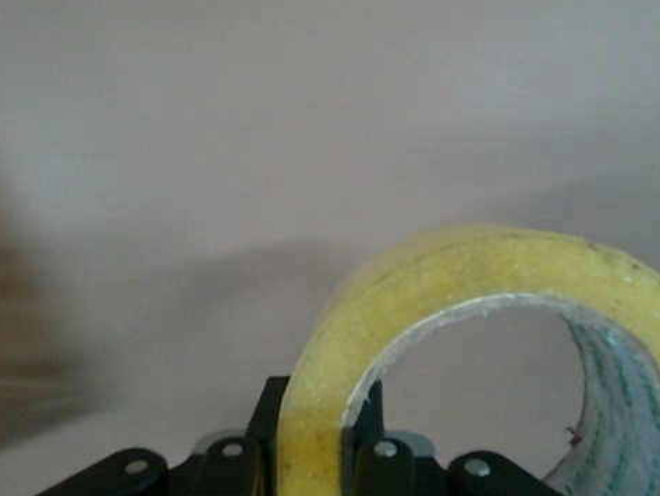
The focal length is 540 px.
The camera is separated from the surface at [138, 392] by 0.325 m.
From where the picture was taken, the surface at [456, 82] is about 0.309 m away.
Checking the surface at [141, 488] against the surface at [624, 390], the one with less depth is the surface at [141, 488].
The depth of the surface at [625, 325] is 0.122 m.
The 3D distance between the surface at [456, 82] and the surface at [571, 372] comes to 0.193 m.
The vector from the surface at [355, 283] to the surface at [138, 392] has a length of 0.234 m.
